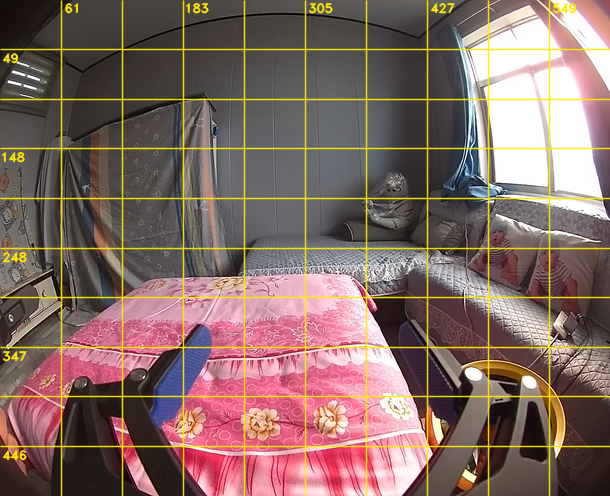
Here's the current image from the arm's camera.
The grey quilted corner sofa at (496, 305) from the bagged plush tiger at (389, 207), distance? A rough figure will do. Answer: around 1391 mm
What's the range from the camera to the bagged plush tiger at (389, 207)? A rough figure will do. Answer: around 1904 mm
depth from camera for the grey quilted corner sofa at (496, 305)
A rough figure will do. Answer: around 668 mm
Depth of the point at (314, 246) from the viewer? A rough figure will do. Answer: around 1703 mm
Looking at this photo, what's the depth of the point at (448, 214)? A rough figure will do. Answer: around 1567 mm
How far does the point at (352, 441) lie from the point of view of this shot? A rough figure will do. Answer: around 190 mm
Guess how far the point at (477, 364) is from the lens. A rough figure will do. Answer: around 305 mm
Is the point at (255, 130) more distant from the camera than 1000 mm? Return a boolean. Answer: true
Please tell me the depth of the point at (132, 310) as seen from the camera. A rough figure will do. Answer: around 493 mm
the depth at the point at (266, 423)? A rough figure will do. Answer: around 223 mm
